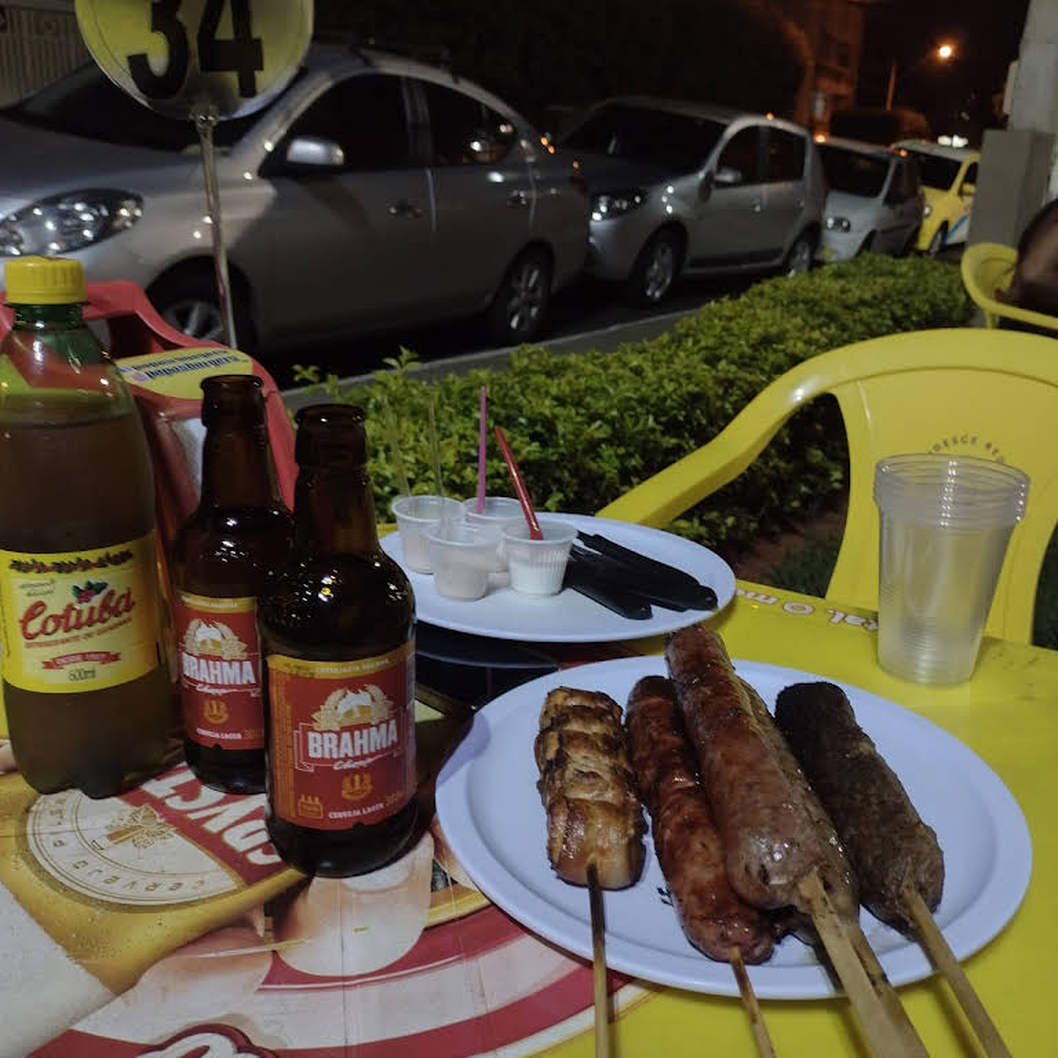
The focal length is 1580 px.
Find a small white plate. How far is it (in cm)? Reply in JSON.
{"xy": [648, 922], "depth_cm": 58.3}
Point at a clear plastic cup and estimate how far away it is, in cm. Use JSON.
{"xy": [941, 558], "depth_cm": 77.8}
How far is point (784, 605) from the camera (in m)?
0.867
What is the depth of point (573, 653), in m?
0.800
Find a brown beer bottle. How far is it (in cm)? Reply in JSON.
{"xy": [336, 666], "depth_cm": 58.3}
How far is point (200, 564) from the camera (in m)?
0.654
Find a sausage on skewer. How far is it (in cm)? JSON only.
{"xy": [754, 784], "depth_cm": 58.7}
